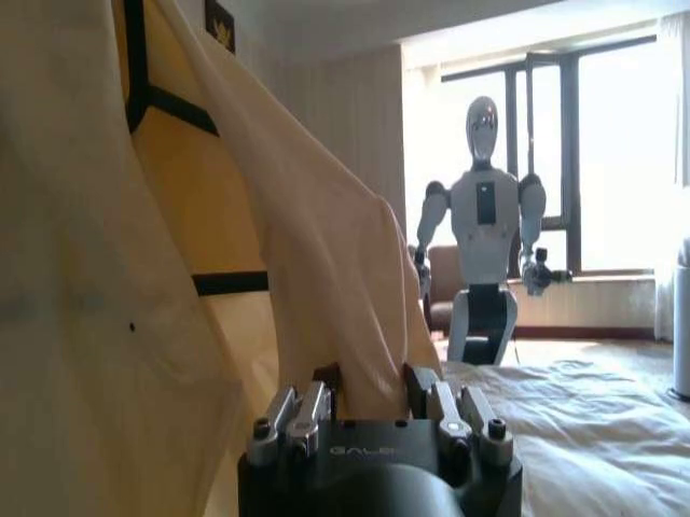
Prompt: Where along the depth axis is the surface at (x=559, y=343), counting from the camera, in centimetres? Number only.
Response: 354.7

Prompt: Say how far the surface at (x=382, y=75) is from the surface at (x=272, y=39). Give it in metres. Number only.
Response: 1.036

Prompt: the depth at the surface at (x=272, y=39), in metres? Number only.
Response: 3.182

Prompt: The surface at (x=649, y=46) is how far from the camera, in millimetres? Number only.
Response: 3539

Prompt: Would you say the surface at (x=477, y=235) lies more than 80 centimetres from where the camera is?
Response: Yes

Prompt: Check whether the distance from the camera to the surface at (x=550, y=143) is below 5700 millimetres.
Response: Yes

